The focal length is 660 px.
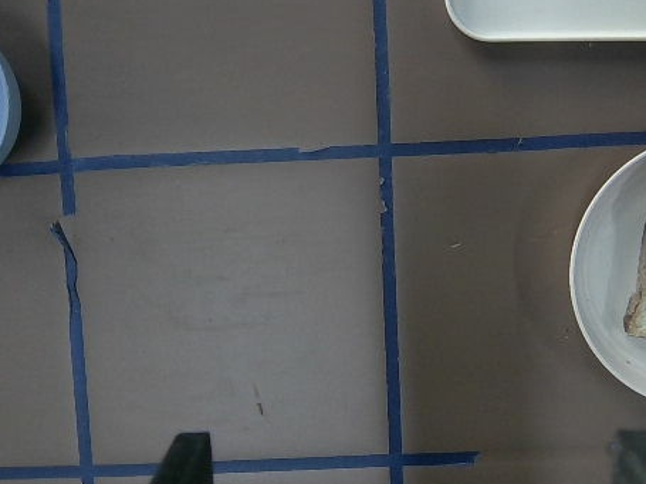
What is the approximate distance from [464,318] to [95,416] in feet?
0.965

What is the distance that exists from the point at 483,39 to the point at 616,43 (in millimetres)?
100

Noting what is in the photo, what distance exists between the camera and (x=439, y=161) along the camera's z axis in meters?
0.482

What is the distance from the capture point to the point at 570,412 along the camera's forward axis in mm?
500

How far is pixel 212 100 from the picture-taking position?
488mm

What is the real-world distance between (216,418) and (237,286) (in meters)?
0.104

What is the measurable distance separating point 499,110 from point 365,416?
253 mm

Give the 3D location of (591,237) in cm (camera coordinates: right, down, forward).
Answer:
(19.6, -0.3, 47.0)

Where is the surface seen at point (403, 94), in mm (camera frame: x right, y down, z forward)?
(60, -109, 478)

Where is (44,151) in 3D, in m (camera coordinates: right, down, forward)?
(-0.208, -0.069, 0.502)

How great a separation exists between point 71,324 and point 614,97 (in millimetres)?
442

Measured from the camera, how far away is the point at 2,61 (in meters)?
0.453

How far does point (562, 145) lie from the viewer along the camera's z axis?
475 millimetres

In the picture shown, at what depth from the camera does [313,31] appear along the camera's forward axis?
18.78 inches

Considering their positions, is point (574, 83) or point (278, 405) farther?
point (278, 405)

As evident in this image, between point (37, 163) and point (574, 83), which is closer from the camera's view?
point (574, 83)

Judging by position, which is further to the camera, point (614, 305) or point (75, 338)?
point (75, 338)

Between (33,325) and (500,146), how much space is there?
380 millimetres

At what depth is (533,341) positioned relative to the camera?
495 mm

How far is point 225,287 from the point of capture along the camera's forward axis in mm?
505

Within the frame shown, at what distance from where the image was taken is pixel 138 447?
0.526 m
